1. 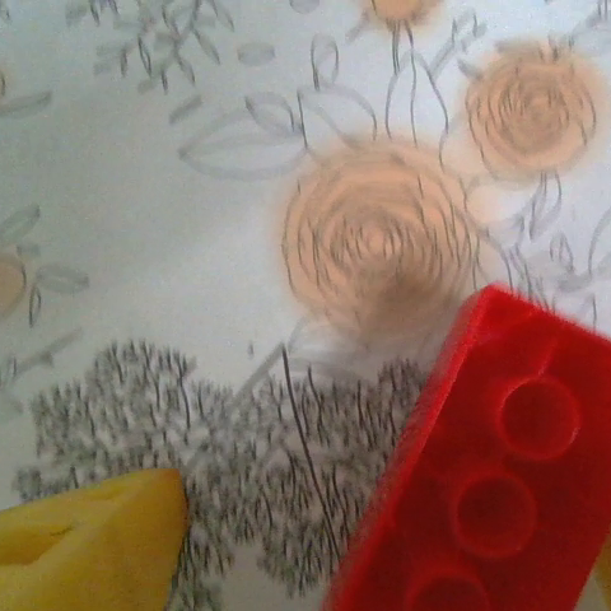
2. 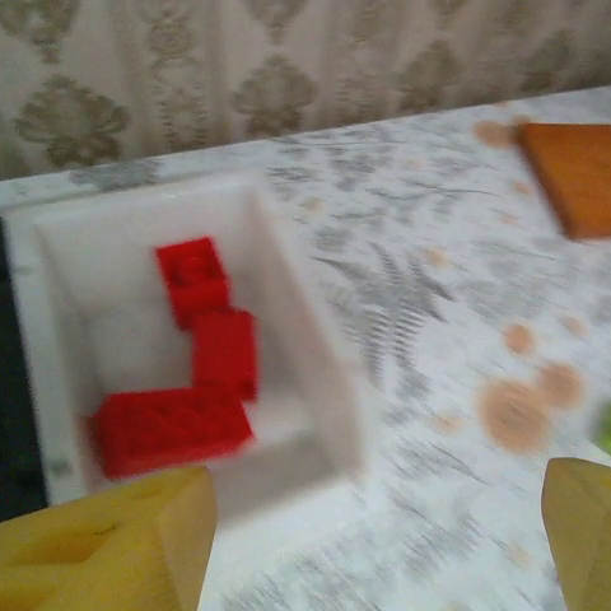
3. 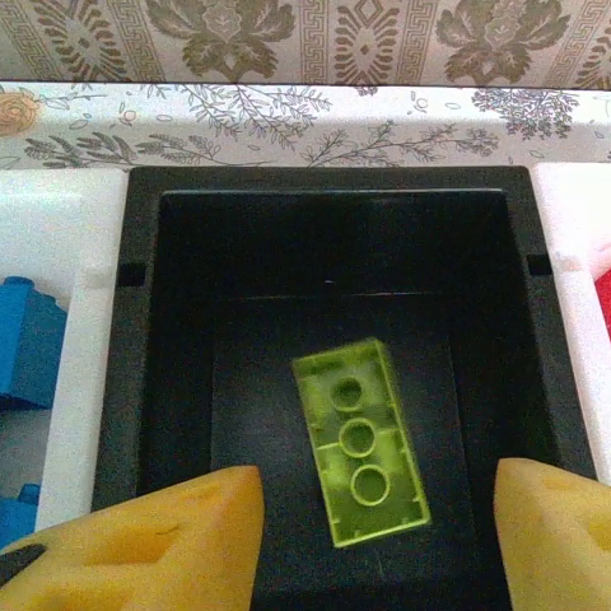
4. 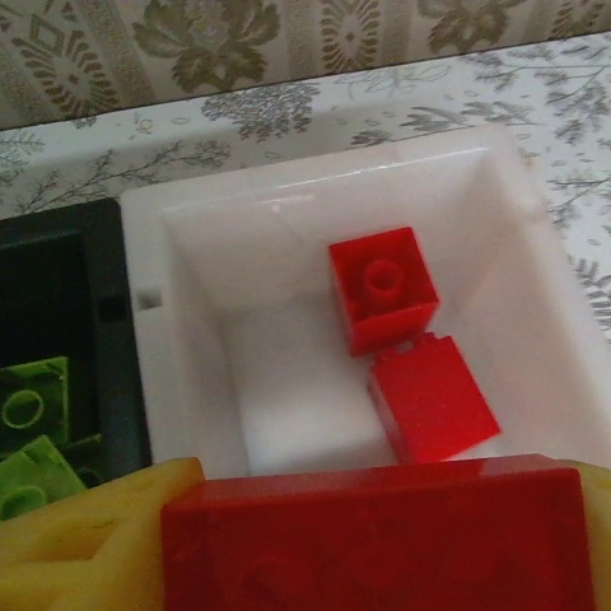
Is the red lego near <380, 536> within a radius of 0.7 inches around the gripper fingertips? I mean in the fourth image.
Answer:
nope
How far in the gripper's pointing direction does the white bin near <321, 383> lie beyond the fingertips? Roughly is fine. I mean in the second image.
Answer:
5 inches
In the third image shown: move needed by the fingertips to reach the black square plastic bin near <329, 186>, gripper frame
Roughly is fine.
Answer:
1 inch left, 2 inches up and 3 inches forward
